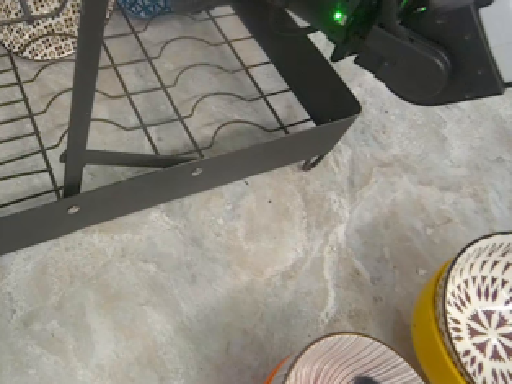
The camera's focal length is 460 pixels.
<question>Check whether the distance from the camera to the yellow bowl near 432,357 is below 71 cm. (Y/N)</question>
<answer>Y</answer>
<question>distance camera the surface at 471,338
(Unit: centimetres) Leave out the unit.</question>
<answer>39.4</answer>
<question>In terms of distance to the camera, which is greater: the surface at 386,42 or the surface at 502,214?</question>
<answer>surface at 502,214</answer>
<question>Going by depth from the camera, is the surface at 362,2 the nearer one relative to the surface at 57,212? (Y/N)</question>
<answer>N</answer>
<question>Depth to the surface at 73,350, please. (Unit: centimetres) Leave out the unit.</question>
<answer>30.6</answer>
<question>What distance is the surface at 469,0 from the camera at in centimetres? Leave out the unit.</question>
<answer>30.8</answer>
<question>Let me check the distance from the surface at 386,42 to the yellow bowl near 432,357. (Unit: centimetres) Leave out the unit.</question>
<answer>19.5</answer>
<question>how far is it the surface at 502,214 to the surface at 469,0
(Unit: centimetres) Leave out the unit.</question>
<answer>26.6</answer>
